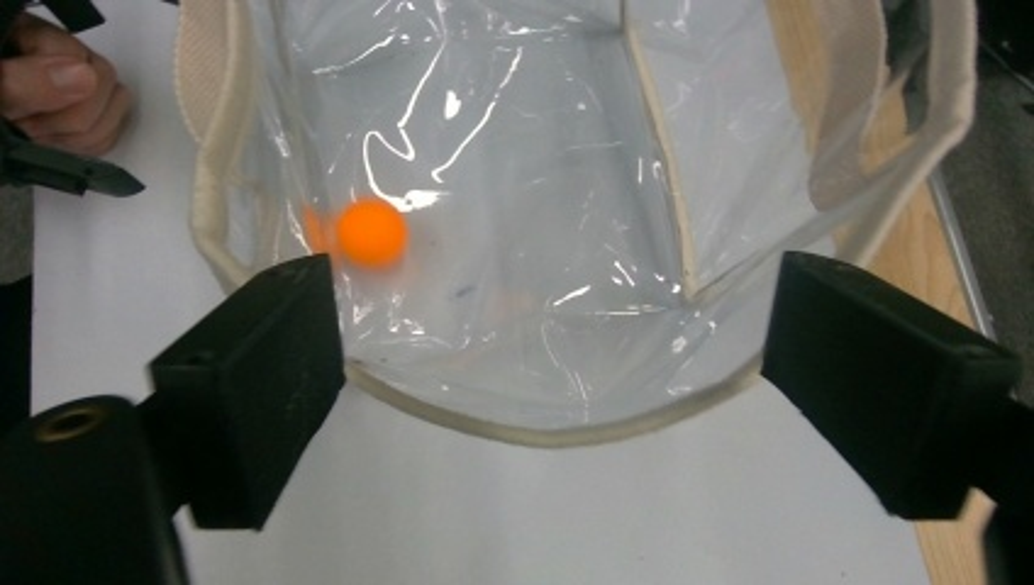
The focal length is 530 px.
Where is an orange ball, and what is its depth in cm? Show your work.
Location: (371, 225)
Edge pixels: (337, 232), (406, 232)
Size in the image = 406 − 337 = 69 px
Actual size ≈ 3.8 cm
Depth = focal length × actual size / size in the image = 530 × 3.8 / 69 = 29.2 cm
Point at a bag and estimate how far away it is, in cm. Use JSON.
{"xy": [613, 147], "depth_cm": 35.2}
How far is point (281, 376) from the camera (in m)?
0.08
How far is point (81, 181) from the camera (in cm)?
22.0
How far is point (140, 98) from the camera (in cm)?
34.3
